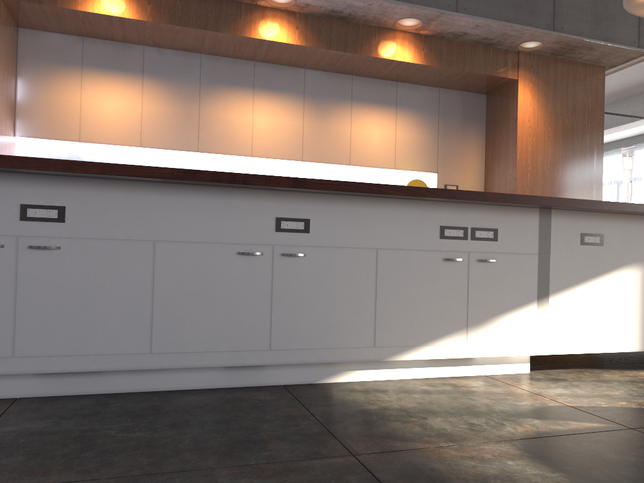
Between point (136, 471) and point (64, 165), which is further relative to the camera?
point (64, 165)

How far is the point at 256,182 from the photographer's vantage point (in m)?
2.42

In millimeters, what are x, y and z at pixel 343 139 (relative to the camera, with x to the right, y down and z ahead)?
(-27, -1121, 5489)

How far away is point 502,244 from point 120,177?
190 cm

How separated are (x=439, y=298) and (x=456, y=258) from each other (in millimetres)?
220

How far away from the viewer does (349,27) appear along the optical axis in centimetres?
494

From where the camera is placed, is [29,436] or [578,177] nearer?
[29,436]

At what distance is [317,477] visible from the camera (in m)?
1.53

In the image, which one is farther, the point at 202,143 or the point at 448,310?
the point at 202,143

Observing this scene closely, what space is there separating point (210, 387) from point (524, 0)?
4.34 metres

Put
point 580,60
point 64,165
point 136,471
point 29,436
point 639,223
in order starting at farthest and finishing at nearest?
point 580,60 > point 639,223 > point 64,165 > point 29,436 > point 136,471

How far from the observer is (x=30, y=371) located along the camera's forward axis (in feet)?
7.34

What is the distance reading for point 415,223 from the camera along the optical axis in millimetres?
2798

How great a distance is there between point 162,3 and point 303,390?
3451 mm

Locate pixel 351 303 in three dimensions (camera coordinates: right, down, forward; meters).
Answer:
(0.03, 0.24, 2.69)

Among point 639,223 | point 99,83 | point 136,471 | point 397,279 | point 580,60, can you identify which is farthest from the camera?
point 580,60

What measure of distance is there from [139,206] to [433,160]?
3958 mm

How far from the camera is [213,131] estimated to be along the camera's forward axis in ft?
16.7

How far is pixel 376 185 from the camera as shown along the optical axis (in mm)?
2602

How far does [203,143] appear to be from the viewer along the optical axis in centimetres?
505

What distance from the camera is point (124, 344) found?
2352 millimetres

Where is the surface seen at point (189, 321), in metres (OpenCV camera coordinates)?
(-0.68, 0.30, 2.44)

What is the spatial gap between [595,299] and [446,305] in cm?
96
